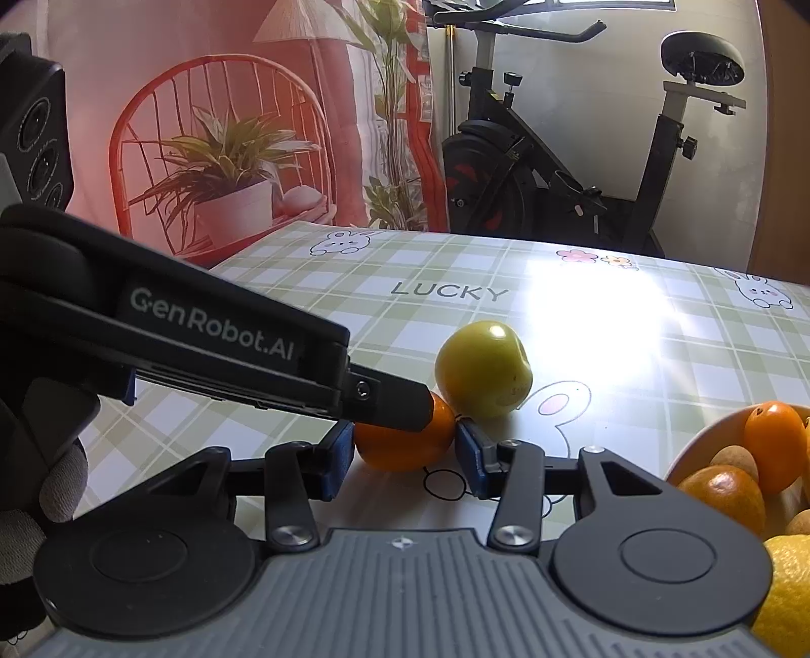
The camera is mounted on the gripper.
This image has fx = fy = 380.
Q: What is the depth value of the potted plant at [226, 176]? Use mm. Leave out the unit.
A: 527
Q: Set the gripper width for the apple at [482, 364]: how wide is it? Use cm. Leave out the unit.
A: 4.3
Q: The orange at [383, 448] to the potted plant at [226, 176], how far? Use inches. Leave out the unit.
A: 22.3
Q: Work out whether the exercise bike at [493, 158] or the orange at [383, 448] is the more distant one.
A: exercise bike
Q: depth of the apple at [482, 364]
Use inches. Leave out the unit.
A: 6.3
